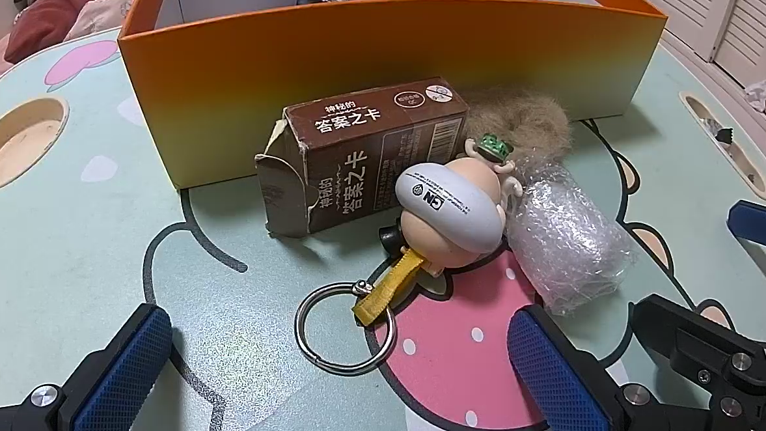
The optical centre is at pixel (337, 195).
**Question:** Relative to the camera, where is the doll keychain? Axes are x right, y down, z forward; units are cm.
**Answer:** [2.9, 0.3, 10.2]

**Question:** position of the furry brown ball wrt camera, x right, y down, z forward, units cm?
**Answer:** [7.0, -2.7, 13.3]

